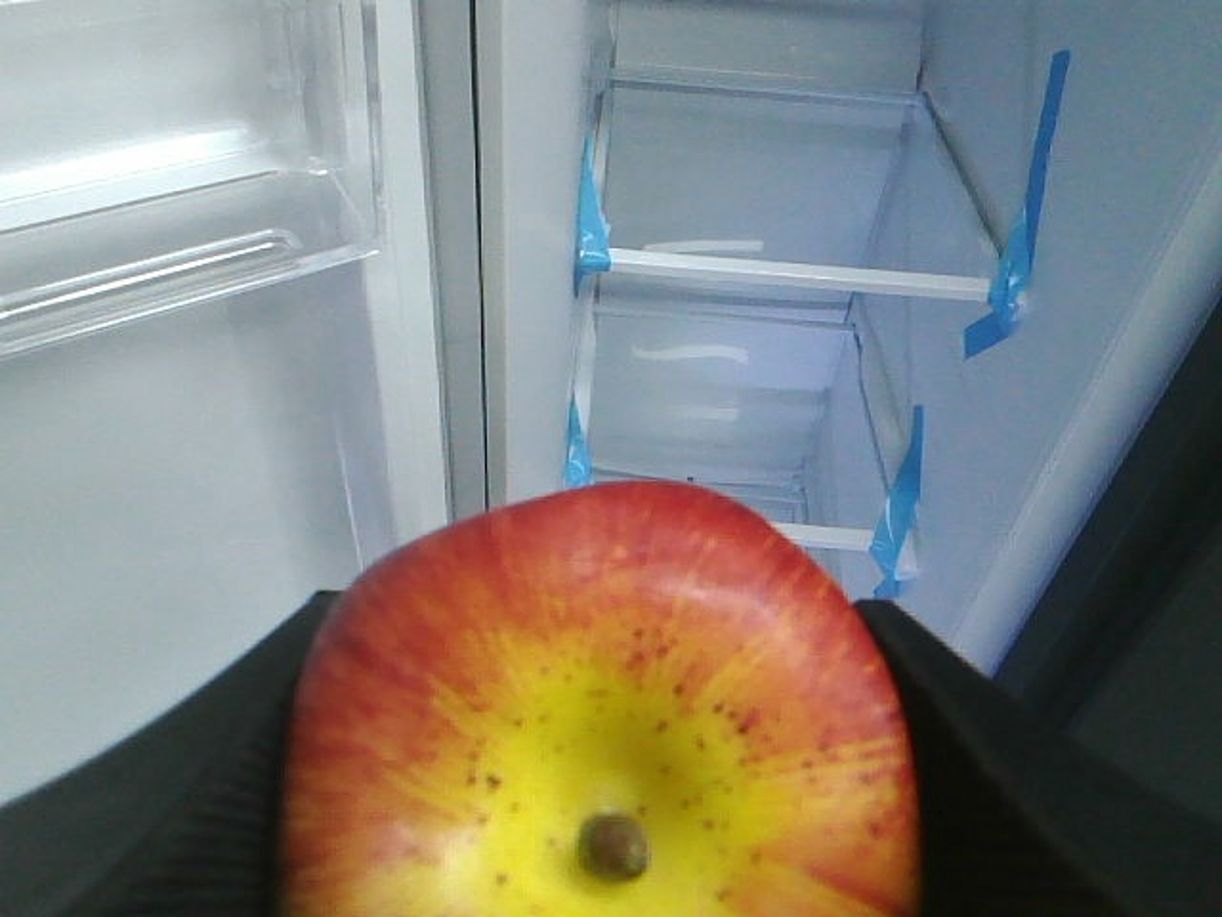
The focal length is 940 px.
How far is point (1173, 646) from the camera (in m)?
0.55
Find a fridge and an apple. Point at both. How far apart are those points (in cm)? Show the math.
Fridge: pixel (478, 329), depth ~ 43.6 cm
Apple: pixel (596, 698), depth ~ 8.6 cm
Difference in the image plane ~ 9.3 cm
Depth difference = 43.6 - 8.6 = 35.0 cm
Straight-line distance = sqrt(difference in the image plane**2 + depth difference**2) = sqrt(9.3**2 + 35.0**2) = 36.2 cm
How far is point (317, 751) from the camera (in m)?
0.09
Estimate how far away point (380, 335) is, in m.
0.36
